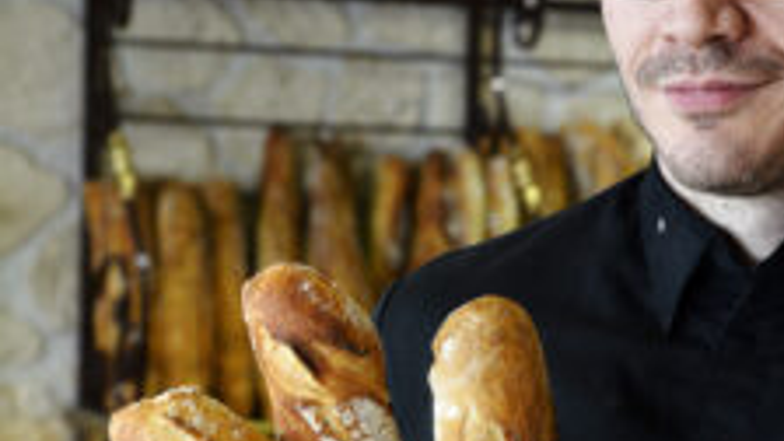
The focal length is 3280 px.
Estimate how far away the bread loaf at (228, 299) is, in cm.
407.6
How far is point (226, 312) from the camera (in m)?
4.048
